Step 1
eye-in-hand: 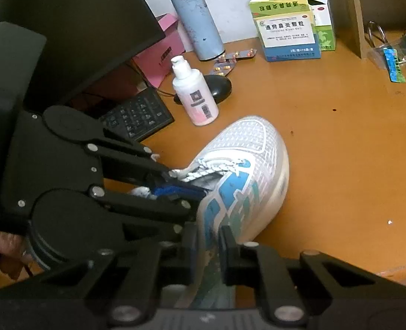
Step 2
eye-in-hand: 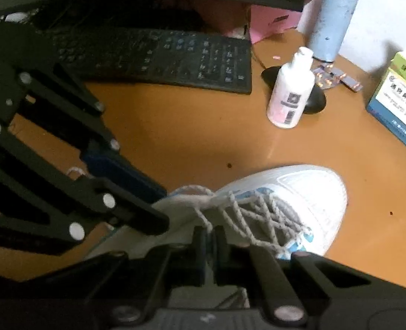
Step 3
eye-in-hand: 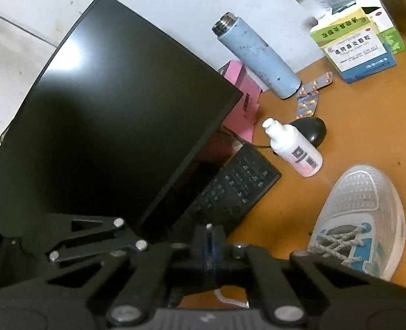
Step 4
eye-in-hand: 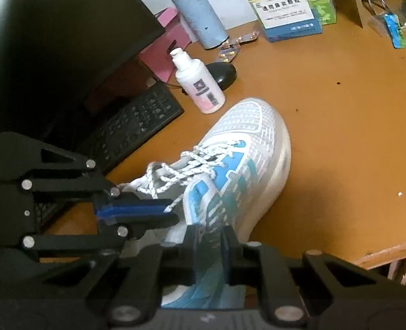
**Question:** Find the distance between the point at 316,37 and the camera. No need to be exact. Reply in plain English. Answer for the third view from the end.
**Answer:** The distance from the camera to the point at 316,37 is 459 mm.

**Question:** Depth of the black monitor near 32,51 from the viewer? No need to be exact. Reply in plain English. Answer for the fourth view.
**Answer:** From the lens, the black monitor near 32,51 is about 401 mm away.

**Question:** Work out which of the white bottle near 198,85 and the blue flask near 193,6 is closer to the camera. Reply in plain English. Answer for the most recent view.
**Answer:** The white bottle near 198,85 and the blue flask near 193,6 differ in depth, and the closer of them is the white bottle.

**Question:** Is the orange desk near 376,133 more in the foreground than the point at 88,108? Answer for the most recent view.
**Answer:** yes

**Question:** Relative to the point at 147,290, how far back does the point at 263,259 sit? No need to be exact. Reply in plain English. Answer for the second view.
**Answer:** The distance from the camera to the point at 263,259 minus the distance to the point at 147,290 comes out to 22 mm.

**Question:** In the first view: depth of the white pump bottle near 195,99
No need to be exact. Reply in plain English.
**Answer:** The white pump bottle near 195,99 lies at roughly 391 mm from the camera.

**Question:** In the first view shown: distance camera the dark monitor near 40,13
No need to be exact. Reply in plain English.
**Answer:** Measured from the camera, the dark monitor near 40,13 is 364 mm away.

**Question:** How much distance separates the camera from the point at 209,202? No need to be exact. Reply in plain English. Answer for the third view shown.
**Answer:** Along the camera's viewing axis, the point at 209,202 is 538 mm out.

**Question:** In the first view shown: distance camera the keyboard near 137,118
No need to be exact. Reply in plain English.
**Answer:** The depth of the keyboard near 137,118 is 483 mm.

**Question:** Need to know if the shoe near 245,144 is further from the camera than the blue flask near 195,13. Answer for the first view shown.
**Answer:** no

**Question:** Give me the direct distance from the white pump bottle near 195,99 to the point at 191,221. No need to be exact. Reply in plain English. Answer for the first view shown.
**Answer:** A straight line from the white pump bottle near 195,99 to the point at 191,221 would be 243 mm long.

